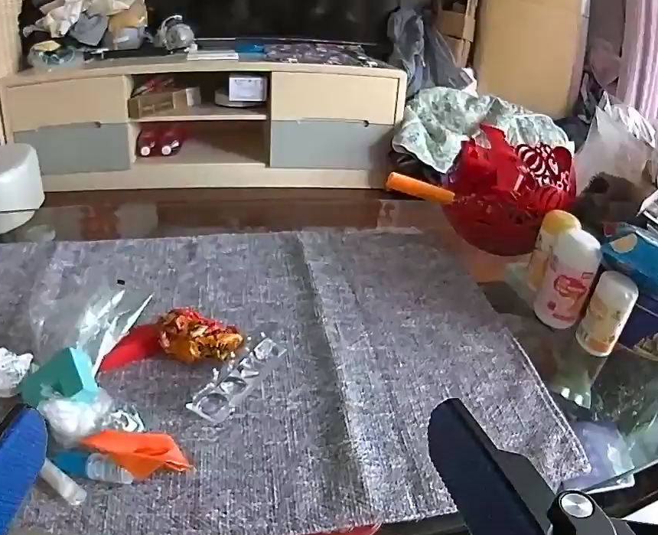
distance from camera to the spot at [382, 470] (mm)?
about 323 millimeters
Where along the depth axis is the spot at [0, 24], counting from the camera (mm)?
about 1261 millimeters
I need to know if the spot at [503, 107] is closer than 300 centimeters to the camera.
yep
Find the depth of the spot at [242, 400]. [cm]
about 36.5 centimeters
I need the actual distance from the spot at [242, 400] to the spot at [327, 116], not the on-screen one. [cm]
about 141.8 centimeters
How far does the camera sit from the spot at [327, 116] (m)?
about 1.627 meters
